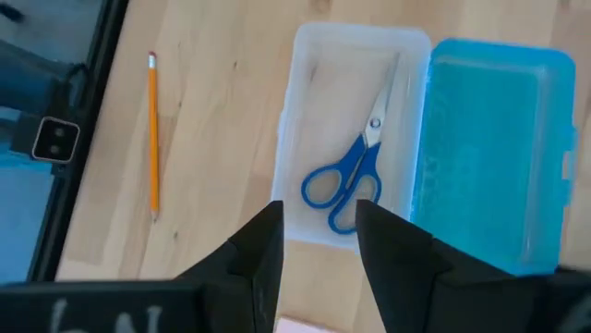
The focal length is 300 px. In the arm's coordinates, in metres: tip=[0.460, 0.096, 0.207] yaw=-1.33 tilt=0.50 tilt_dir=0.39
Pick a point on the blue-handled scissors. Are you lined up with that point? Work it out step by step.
Blue-handled scissors: pixel (354, 169)
Where the gripper would land: (320, 211)
Gap right in the picture ≈ 0.035 m
Gap up in the picture ≈ 0.042 m
Picture right, in the arm's axes = (cos(yaw), sin(yaw)) = (cos(-1.33), sin(-1.33)) = (0.238, -0.971)
Picture up, in the arm's axes = (-sin(yaw), cos(yaw)) = (0.971, 0.238)
Move = gap right × picture right + gap up × picture up = 0.035 × (0.238, -0.971) + 0.042 × (0.971, 0.238) = (0.049, -0.024) m
Target = tip + move = (0.460, 0.096) + (0.049, -0.024) = (0.509, 0.072) m
Length of the move = √(0.049² + (-0.024)²) = 0.055 m
Lined up (within 0.02 m)? 0.055 ≥ 0.02, so no
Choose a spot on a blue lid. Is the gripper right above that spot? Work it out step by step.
Blue lid: pixel (491, 192)
Where the gripper would land: (320, 211)
Gap right in the picture ≈ 0.170 m
Gap up in the picture ≈ 0.018 m
Picture right, in the arm's axes = (cos(yaw), sin(yaw)) = (cos(-1.33), sin(-1.33)) = (0.238, -0.971)
Picture up, in the arm's axes = (-sin(yaw), cos(yaw)) = (0.971, 0.238)
Move = gap right × picture right + gap up × picture up = 0.170 × (0.238, -0.971) + 0.018 × (0.971, 0.238) = (0.058, -0.161) m
Target = tip + move = (0.460, 0.096) + (0.058, -0.161) = (0.518, -0.065) m
Length of the move = √(0.058² + (-0.161)²) = 0.171 m
Lined up (within 0.02 m)? 0.171 ≥ 0.02, so no
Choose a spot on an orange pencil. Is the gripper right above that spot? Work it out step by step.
Orange pencil: pixel (154, 208)
Where the gripper would land: (320, 211)
Gap right in the picture ≈ -0.180 m
Gap up in the picture ≈ 0.002 m
Picture right, in the arm's axes = (cos(yaw), sin(yaw)) = (cos(-1.33), sin(-1.33)) = (0.238, -0.971)
Picture up, in the arm's axes = (-sin(yaw), cos(yaw)) = (0.971, 0.238)
Move = gap right × picture right + gap up × picture up = -0.180 × (0.238, -0.971) + 0.002 × (0.971, 0.238) = (-0.041, 0.175) m
Target = tip + move = (0.460, 0.096) + (-0.041, 0.175) = (0.419, 0.271) m
Length of the move = √((-0.041)² + 0.175²) = 0.180 m
Lined up (within 0.02 m)? 0.180 ≥ 0.02, so no
